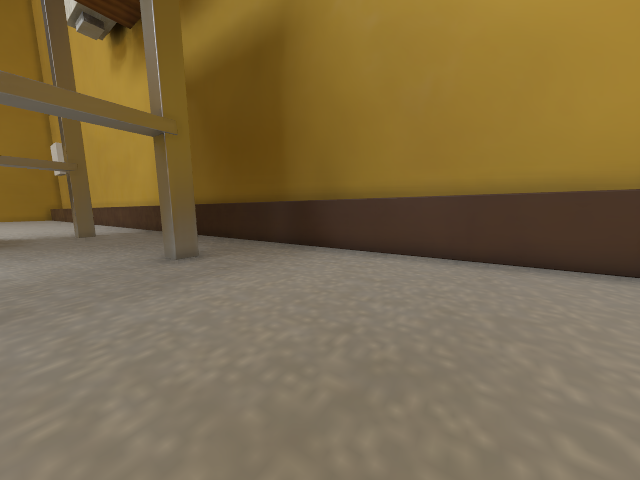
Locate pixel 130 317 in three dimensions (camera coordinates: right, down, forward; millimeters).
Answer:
(-131, 54, 163)

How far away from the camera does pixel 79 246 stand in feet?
1.61

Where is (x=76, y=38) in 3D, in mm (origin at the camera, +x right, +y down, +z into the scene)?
(-1321, -1093, 1275)

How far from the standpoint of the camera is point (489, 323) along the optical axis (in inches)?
5.90

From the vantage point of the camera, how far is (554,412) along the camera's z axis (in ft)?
0.28

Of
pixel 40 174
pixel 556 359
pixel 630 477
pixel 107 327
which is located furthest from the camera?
pixel 40 174

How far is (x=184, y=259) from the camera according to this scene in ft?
1.16

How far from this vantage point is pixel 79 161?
2.090 feet

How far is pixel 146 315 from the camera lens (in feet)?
0.54

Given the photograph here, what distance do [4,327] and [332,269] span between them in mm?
257

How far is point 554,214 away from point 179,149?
489 millimetres

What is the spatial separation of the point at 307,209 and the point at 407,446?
41.0cm

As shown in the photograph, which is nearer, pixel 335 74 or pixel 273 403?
pixel 273 403

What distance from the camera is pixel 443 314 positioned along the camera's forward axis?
163 mm

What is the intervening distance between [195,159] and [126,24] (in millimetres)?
660

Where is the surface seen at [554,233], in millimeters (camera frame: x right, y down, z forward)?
(269, -7, 270)

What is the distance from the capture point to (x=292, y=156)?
1.817ft

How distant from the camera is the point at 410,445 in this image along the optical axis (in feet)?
0.24

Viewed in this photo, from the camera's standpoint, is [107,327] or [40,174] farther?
[40,174]

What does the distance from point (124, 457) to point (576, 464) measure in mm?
132

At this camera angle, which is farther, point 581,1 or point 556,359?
point 581,1

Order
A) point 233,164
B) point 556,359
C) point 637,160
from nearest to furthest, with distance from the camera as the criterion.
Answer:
point 556,359 → point 637,160 → point 233,164

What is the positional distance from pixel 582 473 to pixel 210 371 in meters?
0.13
